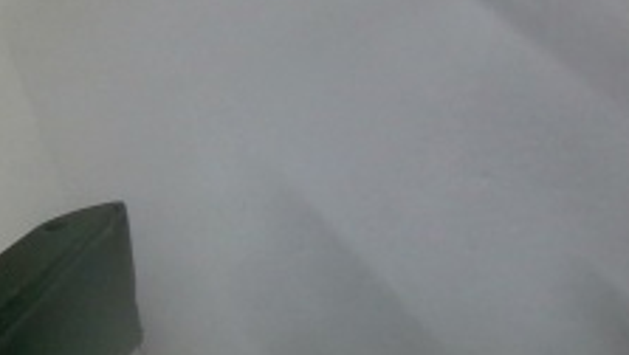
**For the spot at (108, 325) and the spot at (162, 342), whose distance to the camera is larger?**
the spot at (162, 342)

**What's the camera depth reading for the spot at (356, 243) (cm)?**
roughly 12.8 cm

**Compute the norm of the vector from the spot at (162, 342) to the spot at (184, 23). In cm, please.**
roughly 8.0 cm

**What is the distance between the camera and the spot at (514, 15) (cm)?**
roughly 14.4 cm

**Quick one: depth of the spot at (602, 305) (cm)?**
roughly 11.4 cm

